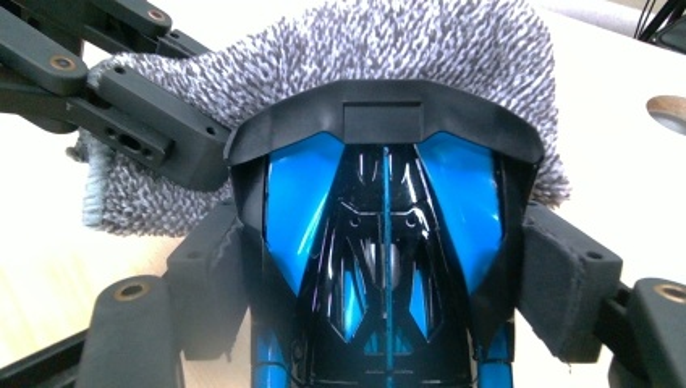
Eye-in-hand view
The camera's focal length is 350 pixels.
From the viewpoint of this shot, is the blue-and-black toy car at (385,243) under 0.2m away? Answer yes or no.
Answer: yes
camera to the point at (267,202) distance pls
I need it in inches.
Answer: 3.0
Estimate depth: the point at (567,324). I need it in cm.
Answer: 6.4
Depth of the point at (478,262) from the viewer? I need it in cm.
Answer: 7.5
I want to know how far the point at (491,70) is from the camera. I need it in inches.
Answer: 3.8
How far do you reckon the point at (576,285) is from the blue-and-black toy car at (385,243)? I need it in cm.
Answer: 3.6
